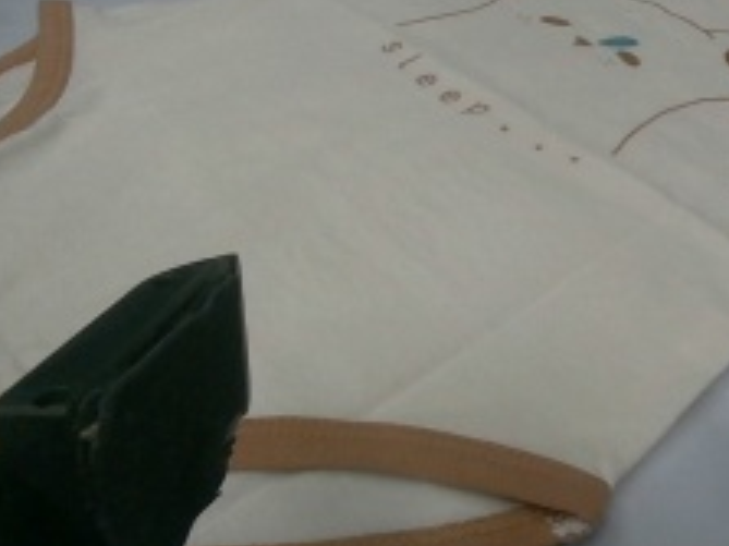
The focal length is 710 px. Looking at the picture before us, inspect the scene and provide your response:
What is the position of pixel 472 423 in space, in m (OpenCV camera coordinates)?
(0.024, 0.033, 0.157)

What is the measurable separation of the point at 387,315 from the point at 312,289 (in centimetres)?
2.2

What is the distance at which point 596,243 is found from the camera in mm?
194

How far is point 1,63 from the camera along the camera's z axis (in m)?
0.296

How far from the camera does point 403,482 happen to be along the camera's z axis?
14.9 centimetres

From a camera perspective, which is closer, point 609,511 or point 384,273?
point 609,511

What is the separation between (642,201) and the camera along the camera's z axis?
20.6 centimetres

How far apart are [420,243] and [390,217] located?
14mm

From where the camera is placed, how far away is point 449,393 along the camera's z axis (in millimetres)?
163

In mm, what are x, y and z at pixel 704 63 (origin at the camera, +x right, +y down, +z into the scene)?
(135, -83, 263)

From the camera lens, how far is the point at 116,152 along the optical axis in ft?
0.804

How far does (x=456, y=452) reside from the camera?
0.152m

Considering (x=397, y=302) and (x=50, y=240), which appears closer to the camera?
(x=397, y=302)

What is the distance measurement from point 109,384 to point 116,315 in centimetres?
1.5

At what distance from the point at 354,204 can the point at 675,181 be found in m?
0.100

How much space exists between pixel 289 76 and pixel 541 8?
12.0 cm

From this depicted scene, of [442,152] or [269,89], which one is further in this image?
[269,89]

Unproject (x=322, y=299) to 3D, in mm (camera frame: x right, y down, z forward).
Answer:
(-10, 7, 188)

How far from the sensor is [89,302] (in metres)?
0.194

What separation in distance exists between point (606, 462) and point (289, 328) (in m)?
0.082

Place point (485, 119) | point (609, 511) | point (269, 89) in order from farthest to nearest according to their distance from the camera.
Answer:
point (269, 89), point (485, 119), point (609, 511)

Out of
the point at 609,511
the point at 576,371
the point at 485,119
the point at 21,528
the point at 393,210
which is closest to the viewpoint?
the point at 21,528

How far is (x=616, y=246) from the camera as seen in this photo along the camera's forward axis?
19.2 centimetres
